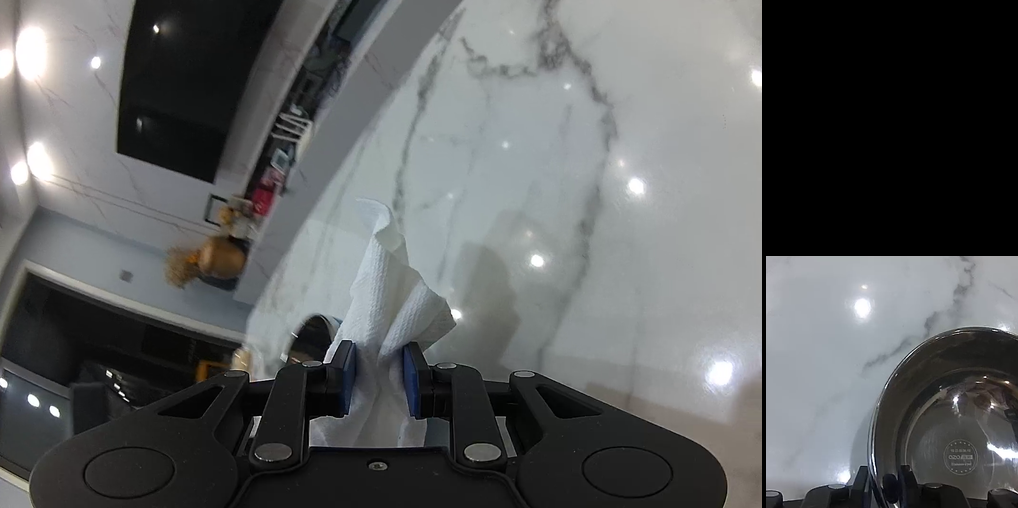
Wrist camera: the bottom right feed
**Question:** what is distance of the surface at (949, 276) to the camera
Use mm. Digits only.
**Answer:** 269

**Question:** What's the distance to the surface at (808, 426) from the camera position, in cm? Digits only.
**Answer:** 19.8

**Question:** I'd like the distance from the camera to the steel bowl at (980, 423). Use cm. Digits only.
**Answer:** 19.2

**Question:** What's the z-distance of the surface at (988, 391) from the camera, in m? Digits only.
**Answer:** 0.190

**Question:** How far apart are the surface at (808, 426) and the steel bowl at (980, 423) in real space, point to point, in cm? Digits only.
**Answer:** 11.3

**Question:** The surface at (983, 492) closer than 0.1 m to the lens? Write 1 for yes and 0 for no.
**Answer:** 0

